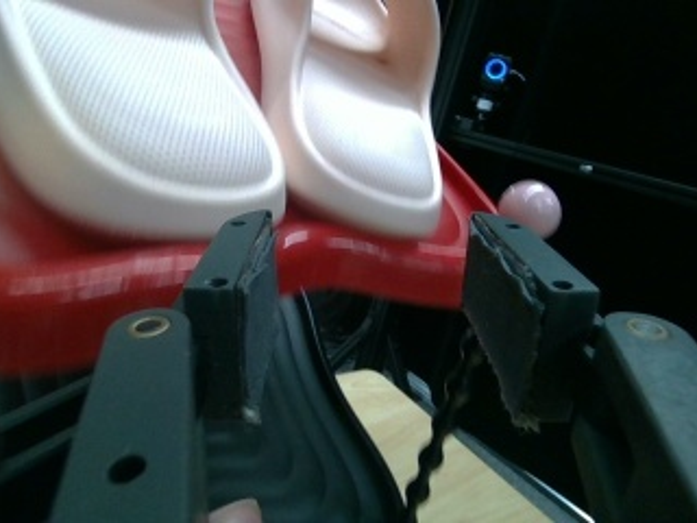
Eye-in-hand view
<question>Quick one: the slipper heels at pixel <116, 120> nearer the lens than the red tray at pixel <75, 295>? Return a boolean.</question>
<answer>false</answer>
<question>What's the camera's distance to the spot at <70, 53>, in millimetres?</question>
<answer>Somewhere near 139 millimetres.</answer>
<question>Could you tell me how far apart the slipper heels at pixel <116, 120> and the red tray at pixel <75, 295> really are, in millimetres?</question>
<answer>I'd say 52 millimetres.</answer>
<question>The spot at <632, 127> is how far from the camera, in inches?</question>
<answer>45.1 inches from the camera.</answer>
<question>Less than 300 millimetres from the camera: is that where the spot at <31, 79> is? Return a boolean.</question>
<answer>true</answer>
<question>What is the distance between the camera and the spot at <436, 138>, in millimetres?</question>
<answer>The camera is 1472 millimetres from the spot at <436, 138>.</answer>
